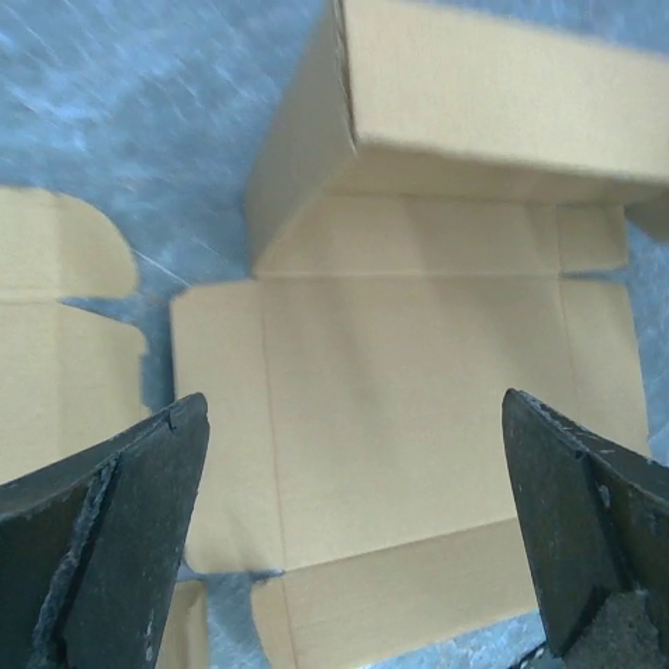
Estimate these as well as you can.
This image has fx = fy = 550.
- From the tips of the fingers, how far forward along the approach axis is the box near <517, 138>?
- 11.0 cm.
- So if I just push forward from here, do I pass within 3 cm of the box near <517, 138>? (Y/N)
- N.
